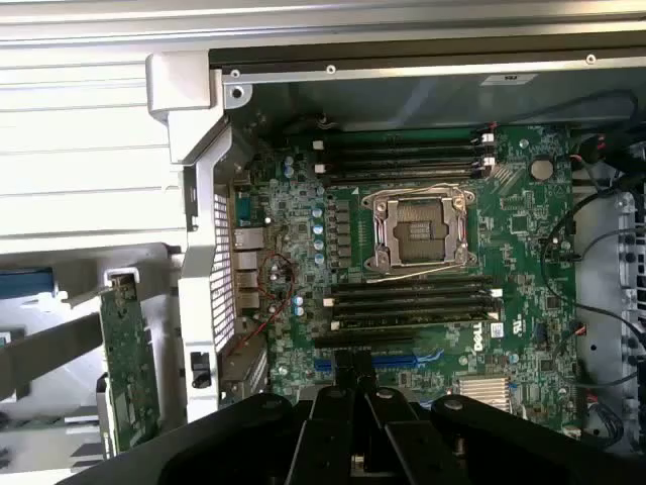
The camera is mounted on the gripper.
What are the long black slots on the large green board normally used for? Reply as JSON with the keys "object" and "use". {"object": "long black slots", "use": "holding memory modules"}
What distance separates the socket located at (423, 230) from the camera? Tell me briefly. It's about 35.5 centimetres away.
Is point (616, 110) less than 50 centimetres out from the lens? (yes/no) yes
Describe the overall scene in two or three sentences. An open computer case is seen from above, with a large green motherboard inside and black cables along the right side. Another green circuit board stands at the left, near some grey metal parts. Dark gripper parts reach in from the bottom of the view.
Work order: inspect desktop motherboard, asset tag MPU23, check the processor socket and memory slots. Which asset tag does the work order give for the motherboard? The motherboard's asset tag is MPU23.
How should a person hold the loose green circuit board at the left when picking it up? By its edges, avoiding the components.
